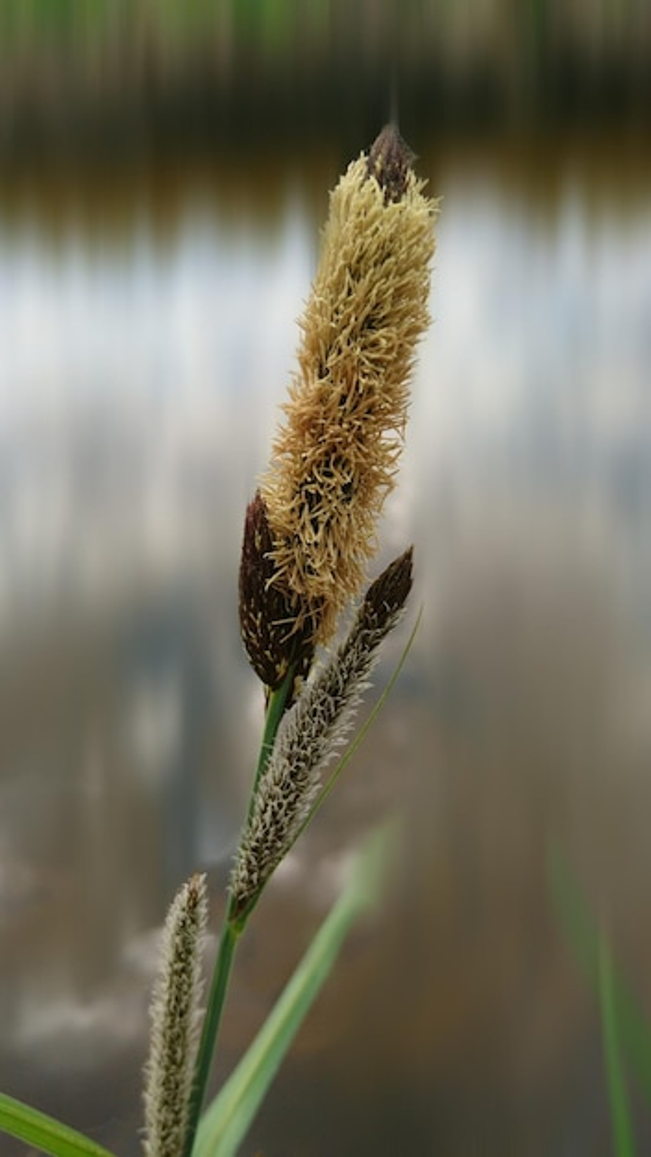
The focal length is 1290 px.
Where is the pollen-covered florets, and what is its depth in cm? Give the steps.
Pixel: (350, 379)
Edge pixels: (320, 638), (394, 132)
Span in the image = √((394 - 320)² + (638 - 132)²) = 511 px
True span ≈ 4.0 cm
Distance = focal length × true span / span in the image = 1290 × 4.0 / 511 = 10.1 cm
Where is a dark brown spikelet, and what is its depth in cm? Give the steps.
Pixel: (270, 607)
Edge pixels: (256, 492), (280, 684)
Span in the image = √((280 - 256)² + (684 - 492)²) = 193 px
True span ≈ 1.5 cm
Distance = focal length × true span / span in the image = 1290 × 1.5 / 193 = 10.0 cm
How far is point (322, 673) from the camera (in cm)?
10.4
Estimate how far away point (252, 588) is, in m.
0.10
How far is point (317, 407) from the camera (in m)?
0.10
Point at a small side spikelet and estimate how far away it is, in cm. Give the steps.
Pixel: (315, 738)
Edge pixels: (233, 908), (411, 549)
Span in the image = √((411 - 233)² + (908 - 549)²) = 401 px
True span ≈ 3.2 cm
Distance = focal length × true span / span in the image = 1290 × 3.2 / 401 = 10.3 cm
